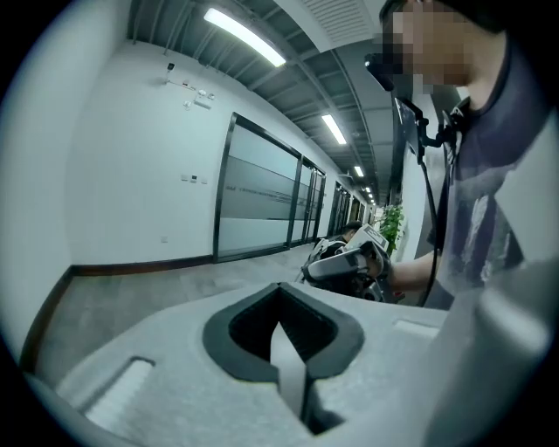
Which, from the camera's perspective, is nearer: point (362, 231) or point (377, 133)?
point (362, 231)

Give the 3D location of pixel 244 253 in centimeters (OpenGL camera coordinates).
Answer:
(-71.0, -68.2, -253.2)

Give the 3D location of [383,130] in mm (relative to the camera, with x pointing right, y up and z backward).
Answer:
(2143, 1853, -2003)

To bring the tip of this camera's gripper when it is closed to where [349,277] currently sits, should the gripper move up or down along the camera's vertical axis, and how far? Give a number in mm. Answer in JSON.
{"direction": "down", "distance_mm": 32}

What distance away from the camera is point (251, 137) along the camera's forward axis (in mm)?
2248

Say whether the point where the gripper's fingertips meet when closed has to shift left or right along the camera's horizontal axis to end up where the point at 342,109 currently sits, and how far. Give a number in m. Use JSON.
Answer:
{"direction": "right", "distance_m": 1.291}

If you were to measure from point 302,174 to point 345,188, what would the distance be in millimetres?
2210

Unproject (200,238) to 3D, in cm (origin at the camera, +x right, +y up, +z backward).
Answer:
(-125.0, -30.5, -188.7)

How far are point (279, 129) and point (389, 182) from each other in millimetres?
4592

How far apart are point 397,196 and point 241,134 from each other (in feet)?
17.548

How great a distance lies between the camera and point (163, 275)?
1388 millimetres

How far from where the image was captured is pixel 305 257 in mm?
3102

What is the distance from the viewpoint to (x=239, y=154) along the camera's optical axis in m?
2.156

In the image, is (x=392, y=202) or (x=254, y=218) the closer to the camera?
(x=254, y=218)

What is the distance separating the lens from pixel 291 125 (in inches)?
114.95

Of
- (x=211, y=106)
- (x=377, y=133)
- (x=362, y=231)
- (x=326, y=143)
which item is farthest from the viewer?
(x=326, y=143)

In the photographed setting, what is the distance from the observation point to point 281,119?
266.7 cm

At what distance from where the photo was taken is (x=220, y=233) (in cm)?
214.7

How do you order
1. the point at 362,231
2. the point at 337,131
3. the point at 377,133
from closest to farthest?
the point at 362,231 → the point at 377,133 → the point at 337,131

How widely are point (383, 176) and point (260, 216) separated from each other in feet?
16.051

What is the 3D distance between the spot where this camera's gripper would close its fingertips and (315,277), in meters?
0.079

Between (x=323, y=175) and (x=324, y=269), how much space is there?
464.5 cm

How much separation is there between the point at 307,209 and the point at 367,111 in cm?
292.7

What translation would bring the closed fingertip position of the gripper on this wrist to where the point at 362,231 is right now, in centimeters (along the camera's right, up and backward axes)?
(15.7, 2.9, -12.9)

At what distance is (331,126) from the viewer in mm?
2442

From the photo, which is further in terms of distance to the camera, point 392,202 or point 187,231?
point 392,202

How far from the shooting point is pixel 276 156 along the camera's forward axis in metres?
2.786
